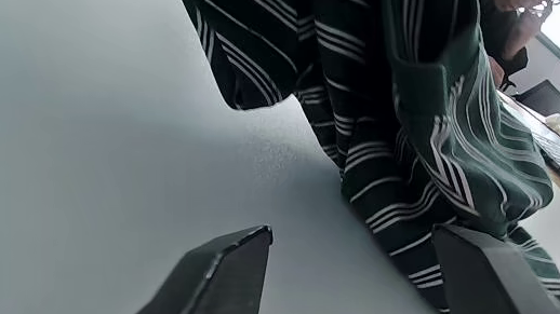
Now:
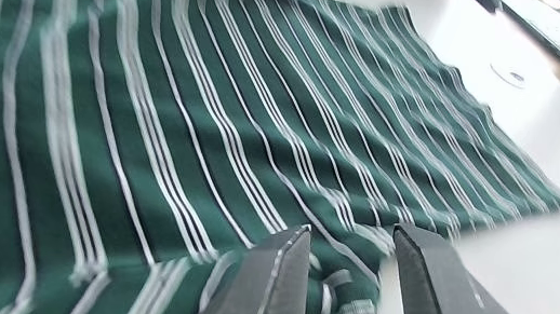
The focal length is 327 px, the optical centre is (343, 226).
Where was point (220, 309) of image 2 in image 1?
on the gripper
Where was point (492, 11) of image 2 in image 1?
hidden
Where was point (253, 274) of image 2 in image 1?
on the gripper
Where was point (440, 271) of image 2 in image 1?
on the gripper
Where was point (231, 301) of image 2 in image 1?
on the gripper
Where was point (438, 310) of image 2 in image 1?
on the gripper
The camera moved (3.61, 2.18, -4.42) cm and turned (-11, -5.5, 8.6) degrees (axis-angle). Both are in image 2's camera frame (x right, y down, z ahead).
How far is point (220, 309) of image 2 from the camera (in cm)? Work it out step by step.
In image 1: it moves with the camera, so can't triangulate
Estimated depth ≈ 6.2 cm
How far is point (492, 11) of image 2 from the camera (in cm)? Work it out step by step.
In image 1: hidden, so can't triangulate
Estimated depth ≈ 59.6 cm
